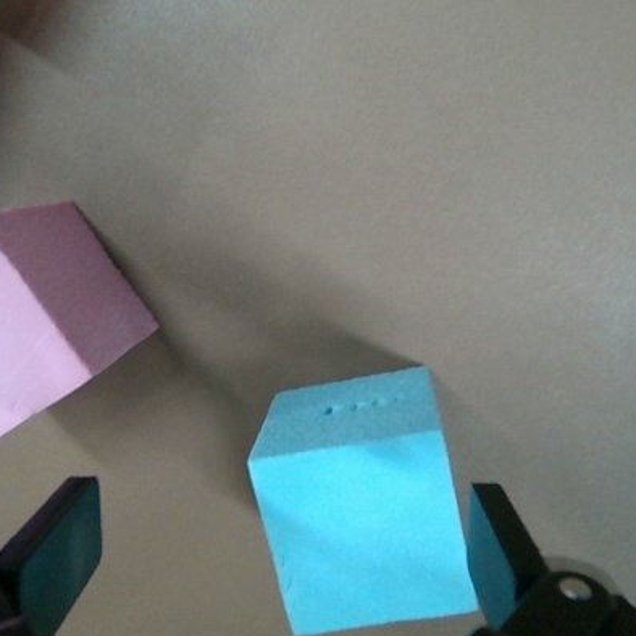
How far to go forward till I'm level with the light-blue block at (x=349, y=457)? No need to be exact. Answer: About 2cm.
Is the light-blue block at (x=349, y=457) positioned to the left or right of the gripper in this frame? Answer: Right.
